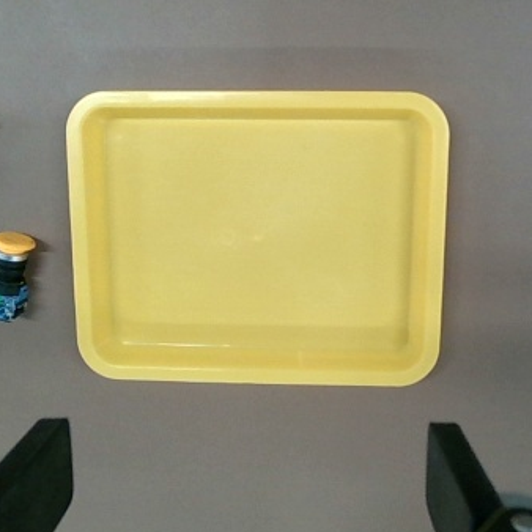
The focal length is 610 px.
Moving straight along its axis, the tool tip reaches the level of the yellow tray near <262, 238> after 40.7 centimeters.
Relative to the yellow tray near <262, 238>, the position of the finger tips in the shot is lower.
